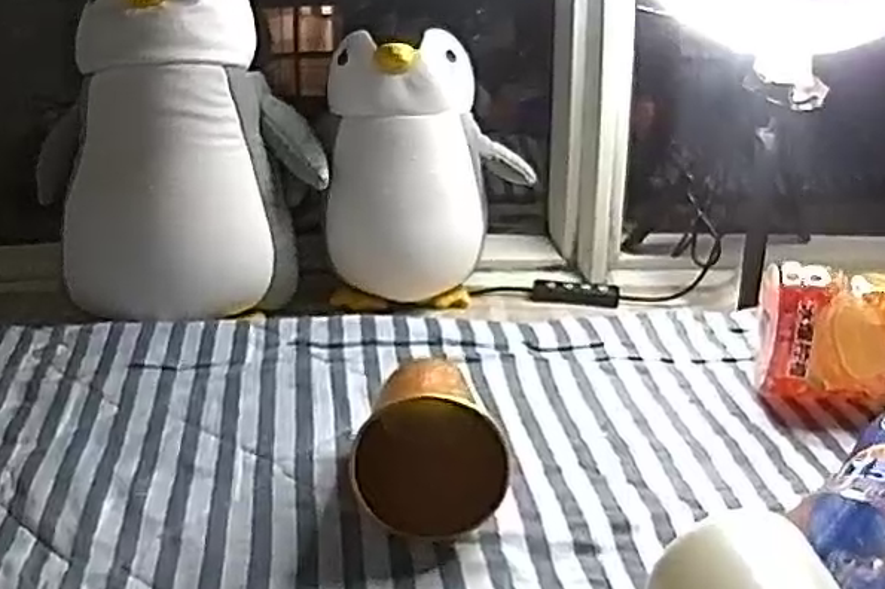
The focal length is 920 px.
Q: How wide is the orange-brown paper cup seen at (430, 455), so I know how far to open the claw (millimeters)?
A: In reality, the orange-brown paper cup seen at (430, 455) is 74 millimeters wide.
